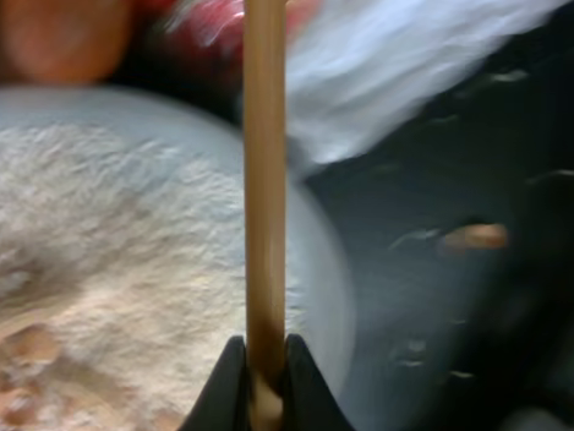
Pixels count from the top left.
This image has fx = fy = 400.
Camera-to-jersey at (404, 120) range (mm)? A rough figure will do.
This photo doesn't show any jersey.
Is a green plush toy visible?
No
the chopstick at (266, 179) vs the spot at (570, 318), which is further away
The spot at (570, 318)
